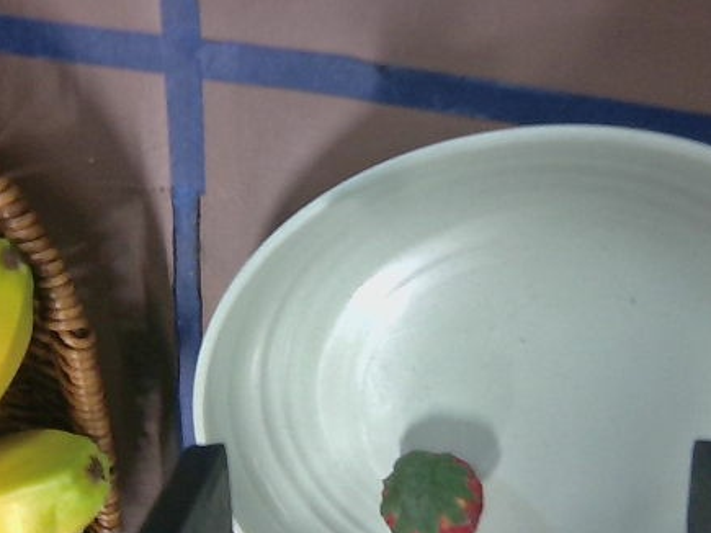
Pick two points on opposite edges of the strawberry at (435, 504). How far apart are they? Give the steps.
True span ≈ 3.1 cm
Edges: (381, 504), (482, 504)
Span in pixels = 482 − 381 = 101 px
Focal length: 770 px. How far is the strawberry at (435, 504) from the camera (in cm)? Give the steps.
Depth = focal length × true span / span in pixels = 770 × 3.1 / 101 = 23.6 cm
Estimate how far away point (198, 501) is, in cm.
12.4
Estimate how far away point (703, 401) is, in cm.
21.5
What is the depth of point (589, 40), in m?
0.176
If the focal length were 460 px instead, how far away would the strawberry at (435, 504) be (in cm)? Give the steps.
Depth = focal length × true span / span in pixels = 460 × 3.1 / 101 = 14.1 cm
